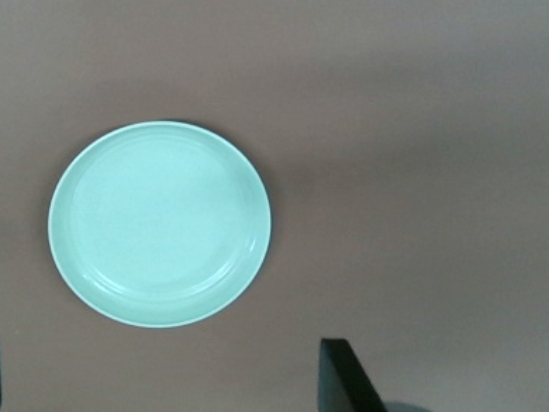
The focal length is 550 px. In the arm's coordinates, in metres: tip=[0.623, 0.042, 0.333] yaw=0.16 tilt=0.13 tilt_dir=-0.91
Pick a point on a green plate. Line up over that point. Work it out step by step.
Green plate: pixel (159, 224)
Going straight down, the gripper lands at: (160, 135)
Gap right in the image ~ -0.004 m
Gap up in the image ~ -0.086 m
Image right, in the arm's axes = (cos(yaw), sin(yaw)) = (cos(0.16), sin(0.16)) = (0.987, 0.159)
Image up, in the arm's axes = (-sin(yaw), cos(yaw)) = (-0.159, 0.987)
Move = gap right * image right + gap up * image up = -0.004 * (0.987, 0.159) + (-0.086) * (-0.159, 0.987) = (0.010, -0.086) m
New position = tip + move = (0.623, 0.042) + (0.010, -0.086) = (0.633, -0.044) m
Length of the move = sqrt(0.010**2 + (-0.086)**2) = 0.087 m
Lined up before moving (within 0.02 m)? 0.087 >= 0.02, so no
